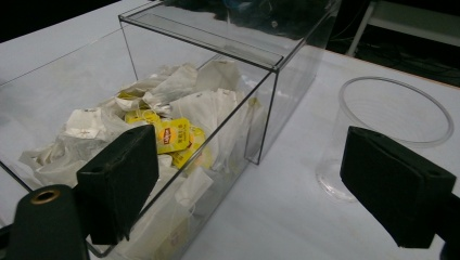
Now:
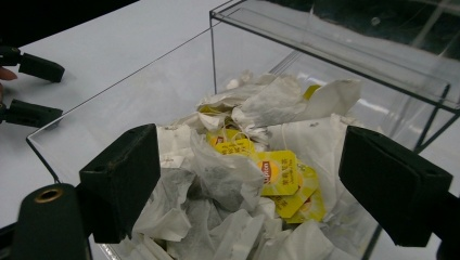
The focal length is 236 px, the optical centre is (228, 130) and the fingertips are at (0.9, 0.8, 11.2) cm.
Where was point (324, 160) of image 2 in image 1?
[209, 121]
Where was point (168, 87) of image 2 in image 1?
[92, 81]
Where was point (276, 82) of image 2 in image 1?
[179, 70]
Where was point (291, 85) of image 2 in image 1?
[190, 70]
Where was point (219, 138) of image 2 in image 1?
[134, 116]
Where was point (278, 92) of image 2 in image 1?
[181, 78]
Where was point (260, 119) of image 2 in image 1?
[165, 98]
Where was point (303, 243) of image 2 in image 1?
[191, 184]
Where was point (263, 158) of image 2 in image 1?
[165, 126]
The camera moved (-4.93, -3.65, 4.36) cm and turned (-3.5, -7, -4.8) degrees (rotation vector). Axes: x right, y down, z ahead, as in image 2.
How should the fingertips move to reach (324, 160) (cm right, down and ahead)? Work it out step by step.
Match in image 1: (209, 121)
Lens distortion: small
Without the rotation = (209, 121) rotated by (3.5, 7, 4.8) degrees = (239, 106)
Disparity in x = 239 - 324 = -85 px
Pixels from centre = 239 - 228 = 11 px
Depth = (focal length * move right - pixels from centre * move ahead) / disparity = (236 * (-4.93) - 11 * 4.36) / (-85) = (-1163.48 - 47.96) / (-85) = -1211.44 / (-85) = 14.3 cm
Right of the camera = (x - centre x) * depth / focal length = (324 - 228) * 14.3 / 236 = 5.8 cm
Down from the camera = (y - centre y) * depth / focal length = (160 - 130) * 14.3 / 236 = 1.8 cm
Offset = (right, down, depth) - fingertips = (5.8, 1.8, 14.3) - (0.9, 0.8, 11.2) = (4.9, 1.0, 3.1) cm
Between the fingers? no
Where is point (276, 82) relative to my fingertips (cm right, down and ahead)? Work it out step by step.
Match in image 1: (179, 70)
Lens distortion: small
Without the rotation = (179, 70) rotated by (3.5, 7, 4.8) degrees = (214, 53)
Disparity in x = 214 - 276 = -62 px
Pixels from centre = 214 - 228 = -14 px
Depth = (focal length * move right - pixels from centre * move ahead) / disparity = (236 * (-4.93) - (-14) * 4.36) / (-62) = (-1163.48 - (-61.04)) / (-62) = -1102.44 / (-62) = 17.8 cm
Right of the camera = (x - centre x) * depth / focal length = (276 - 228) * 17.8 / 236 = 3.6 cm
Down from the camera = (y - centre y) * depth / focal length = (82 - 130) * 17.8 / 236 = -3.6 cm
Offset = (right, down, depth) - fingertips = (3.6, -3.6, 17.8) - (0.9, 0.8, 11.2) = (2.7, -4.4, 6.6) cm
Between the fingers? no
